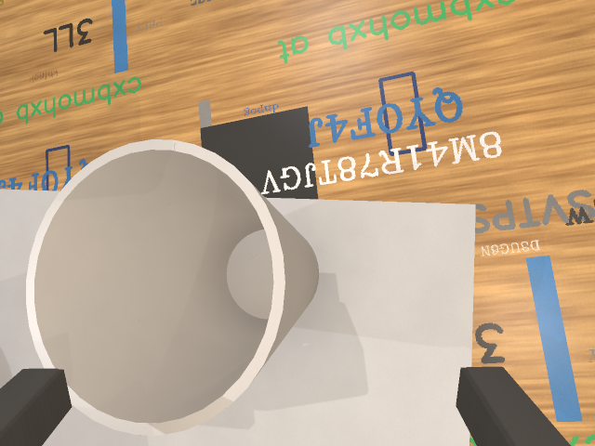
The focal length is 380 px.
- What is the distance between the point at (5, 78) and the cup at (163, 285), measured point to point? Use mm.
- 233 mm.
- How much greater is the camera distance to the point at (416, 105) than to the cup at (163, 285)? Use mm.
- 42 mm.
- Guess how far the point at (383, 107) is from the lens. Use mm.
- 210 mm.
- Is the point at (507, 164) farther from the camera than the point at (5, 78)? Answer yes or no.
- No.
- Say whether the point at (53, 109) is located less than 600 mm from the camera that shot this. Answer yes or no.
- Yes.
- What distance separates the point at (283, 281) from the camera? Use mm.
- 94 mm.
- how far between the point at (495, 302) and the point at (507, 164)
Use mm.
- 69 mm.
